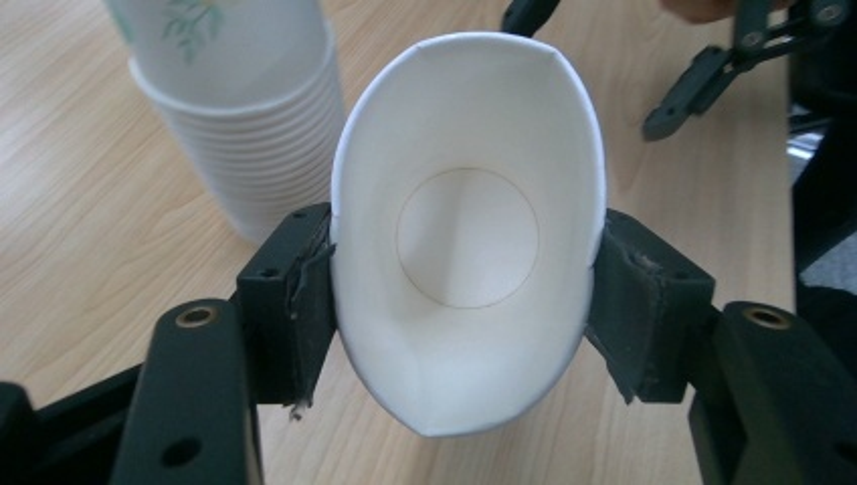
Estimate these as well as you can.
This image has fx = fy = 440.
### In a coordinate system for this image where y increases upward, would the top cup at x=227, y=53 get a higher y value than the paper cup at x=467, y=166?
A. yes
B. no
A

### Suppose the top cup at x=227, y=53 stays put and the paper cup at x=467, y=166 is blown toward it. Would the paper cup at x=467, y=166 drift to the right in the photo?
A. yes
B. no
B

### Looking from the camera, on which side of the top cup at x=227, y=53 would you fail to find the paper cup at x=467, y=166, left or right?
A. left
B. right
A

